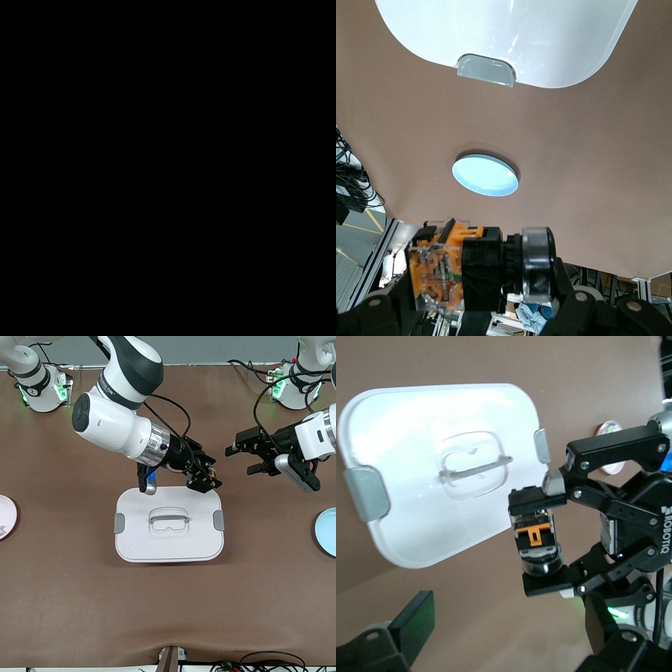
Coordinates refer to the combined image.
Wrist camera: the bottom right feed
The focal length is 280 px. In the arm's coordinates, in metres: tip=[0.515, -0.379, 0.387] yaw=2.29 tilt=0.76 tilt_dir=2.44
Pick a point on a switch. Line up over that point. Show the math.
Switch: at (535, 536)
Going straight down, the gripper lands at: (384, 558)
Offset right in the picture ≈ 0.039 m
Offset up in the picture ≈ 0.038 m
Picture right, in the arm's axes = (cos(yaw), sin(yaw)) = (cos(2.29), sin(2.29)) = (-0.659, 0.752)
Picture up, in the arm's axes = (-sin(yaw), cos(yaw)) = (-0.752, -0.659)
Move = offset right · picture right + offset up · picture up = 0.039 · (-0.659, 0.752) + 0.038 · (-0.752, -0.659) = (-0.054, 0.004) m
New position = tip + move = (0.515, -0.379) + (-0.054, 0.004) = (0.461, -0.375) m
Distance to move = √((-0.054)² + 0.004²) = 0.054 m
Lined up already (within 0.02 m)? 0.054 ≥ 0.02, so no
